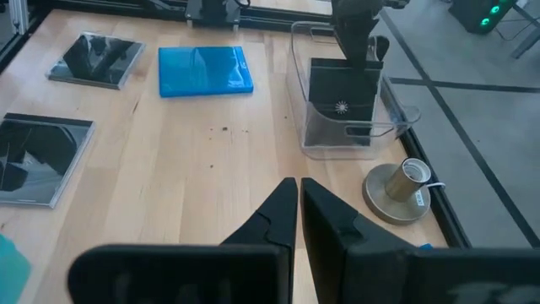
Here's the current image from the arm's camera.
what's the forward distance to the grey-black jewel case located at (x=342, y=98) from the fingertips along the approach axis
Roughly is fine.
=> 33 cm
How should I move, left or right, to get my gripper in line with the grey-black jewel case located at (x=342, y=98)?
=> right
